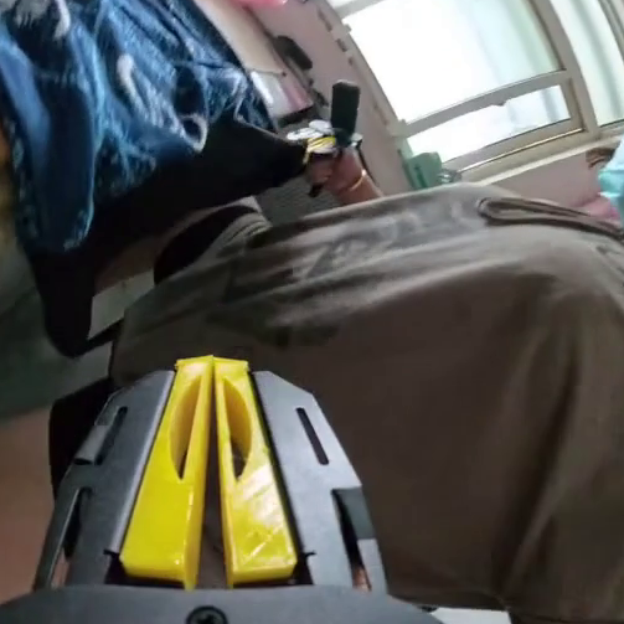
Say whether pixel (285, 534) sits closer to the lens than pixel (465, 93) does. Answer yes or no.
Yes
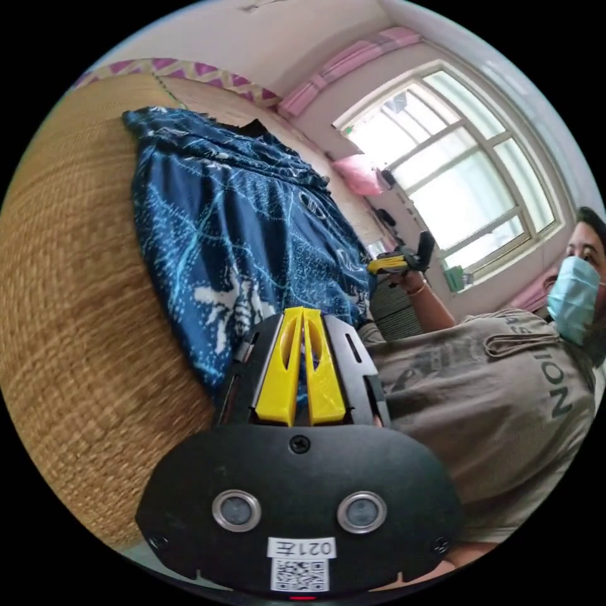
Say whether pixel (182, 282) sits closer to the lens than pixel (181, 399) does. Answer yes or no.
No
